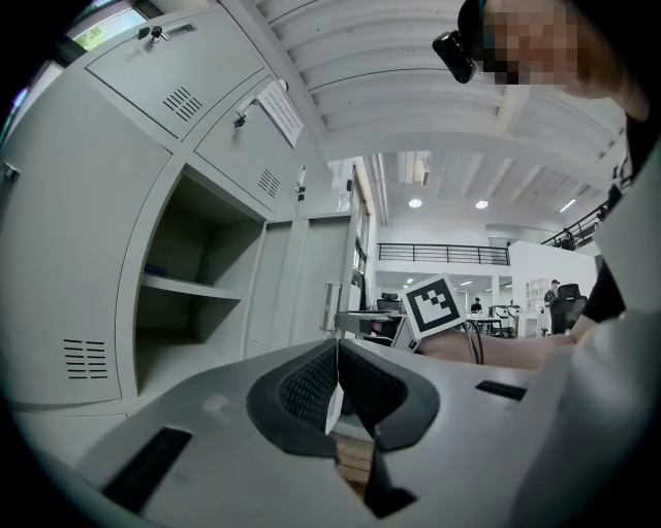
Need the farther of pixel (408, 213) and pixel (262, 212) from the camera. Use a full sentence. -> Between pixel (408, 213) and pixel (262, 212), the one lying at greater depth is pixel (408, 213).
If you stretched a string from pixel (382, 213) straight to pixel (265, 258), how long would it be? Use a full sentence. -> The Euclidean distance from pixel (382, 213) to pixel (265, 258) measures 22 feet.
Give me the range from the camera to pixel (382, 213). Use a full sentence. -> The picture puts pixel (382, 213) at a depth of 20 feet.
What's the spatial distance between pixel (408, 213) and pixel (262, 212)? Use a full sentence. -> The distance from pixel (408, 213) to pixel (262, 212) is 23 feet.
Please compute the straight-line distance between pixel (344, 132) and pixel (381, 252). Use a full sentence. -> The distance separating pixel (344, 132) and pixel (381, 252) is roughly 18 feet.
